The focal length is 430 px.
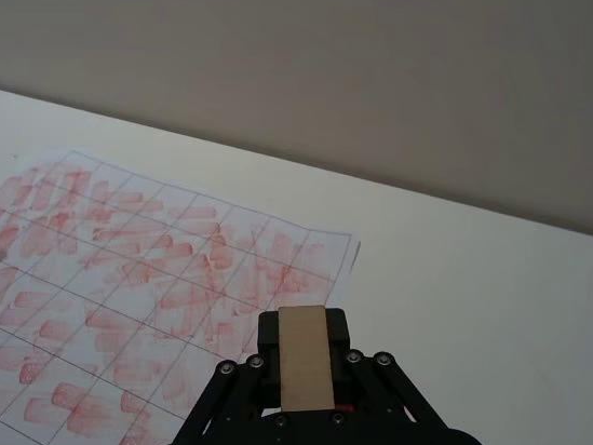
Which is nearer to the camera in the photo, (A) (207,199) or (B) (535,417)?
(B) (535,417)

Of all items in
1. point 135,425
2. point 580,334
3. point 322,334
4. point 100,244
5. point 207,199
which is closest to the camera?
point 322,334

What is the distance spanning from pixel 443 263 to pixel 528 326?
64 mm

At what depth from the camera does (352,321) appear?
267 millimetres

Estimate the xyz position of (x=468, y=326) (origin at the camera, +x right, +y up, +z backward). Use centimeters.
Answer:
(10.7, -6.5, -26.6)

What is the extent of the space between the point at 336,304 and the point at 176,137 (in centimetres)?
22.4

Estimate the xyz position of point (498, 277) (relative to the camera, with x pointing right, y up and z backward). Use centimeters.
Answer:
(13.7, -3.7, -29.1)

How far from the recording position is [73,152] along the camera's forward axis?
375 mm

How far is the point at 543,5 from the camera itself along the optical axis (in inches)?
9.23

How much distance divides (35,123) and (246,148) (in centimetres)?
21.2

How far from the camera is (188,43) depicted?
0.335 m

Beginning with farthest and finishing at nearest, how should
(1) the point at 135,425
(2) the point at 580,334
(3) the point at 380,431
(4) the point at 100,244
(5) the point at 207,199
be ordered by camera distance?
(5) the point at 207,199 > (4) the point at 100,244 > (2) the point at 580,334 > (1) the point at 135,425 > (3) the point at 380,431

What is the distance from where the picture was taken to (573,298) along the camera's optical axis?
28.0 centimetres

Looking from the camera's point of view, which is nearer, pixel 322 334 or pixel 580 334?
pixel 322 334

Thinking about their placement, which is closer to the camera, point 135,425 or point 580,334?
point 135,425

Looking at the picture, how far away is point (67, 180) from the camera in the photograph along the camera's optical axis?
34.9 centimetres

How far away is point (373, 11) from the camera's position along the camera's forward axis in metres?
0.269

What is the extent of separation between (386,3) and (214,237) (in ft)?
0.637

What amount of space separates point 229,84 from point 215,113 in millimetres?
35

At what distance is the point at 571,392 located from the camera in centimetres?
24.0

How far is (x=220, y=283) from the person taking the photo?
0.931ft

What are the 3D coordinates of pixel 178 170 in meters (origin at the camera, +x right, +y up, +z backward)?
(-0.101, 0.045, -0.362)

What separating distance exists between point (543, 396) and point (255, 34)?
0.298 meters
